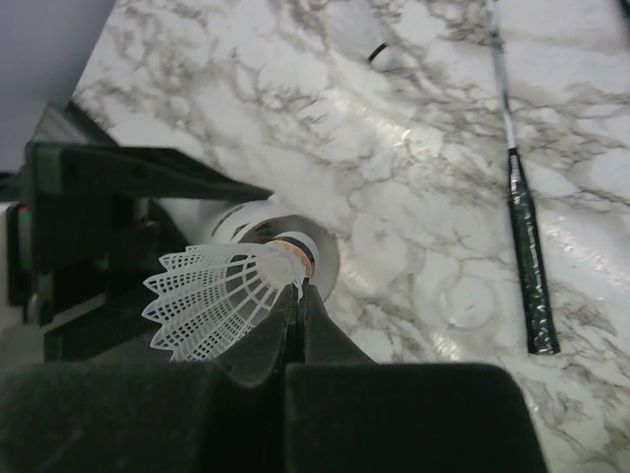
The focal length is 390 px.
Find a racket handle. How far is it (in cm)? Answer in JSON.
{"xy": [538, 320], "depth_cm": 38.1}
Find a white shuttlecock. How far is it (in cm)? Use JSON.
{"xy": [352, 29], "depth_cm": 46.6}
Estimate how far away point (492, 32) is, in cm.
40.8
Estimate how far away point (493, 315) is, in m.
0.42
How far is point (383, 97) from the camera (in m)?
0.46
